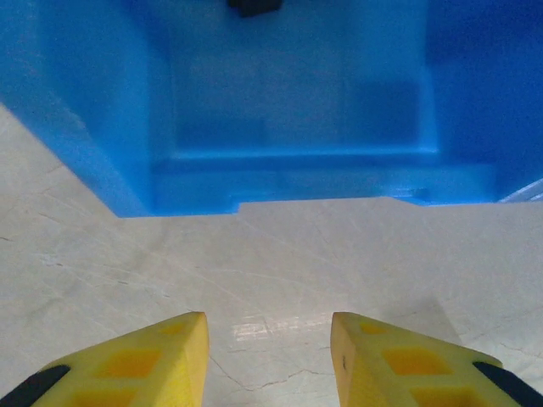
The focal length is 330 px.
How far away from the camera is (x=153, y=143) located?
0.398 ft

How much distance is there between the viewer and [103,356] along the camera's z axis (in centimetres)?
6.7

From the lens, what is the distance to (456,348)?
0.069 metres

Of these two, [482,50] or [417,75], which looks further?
[417,75]

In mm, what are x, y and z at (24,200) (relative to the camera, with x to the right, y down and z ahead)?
(-118, -2, 160)

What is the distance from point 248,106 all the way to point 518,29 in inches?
4.26

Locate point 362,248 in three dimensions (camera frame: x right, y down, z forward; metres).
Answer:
(0.054, 0.024, 0.186)

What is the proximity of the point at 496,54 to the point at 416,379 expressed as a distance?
4.94 inches

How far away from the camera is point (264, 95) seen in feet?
0.530

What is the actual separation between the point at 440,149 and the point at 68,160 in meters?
0.157

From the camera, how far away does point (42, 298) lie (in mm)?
170

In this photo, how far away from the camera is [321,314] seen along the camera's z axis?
0.191 meters

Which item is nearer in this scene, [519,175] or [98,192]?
[98,192]

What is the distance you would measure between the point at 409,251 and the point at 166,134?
145 millimetres

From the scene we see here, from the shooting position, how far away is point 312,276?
18.6 cm

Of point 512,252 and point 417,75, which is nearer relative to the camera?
point 417,75

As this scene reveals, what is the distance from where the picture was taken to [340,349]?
8.3cm
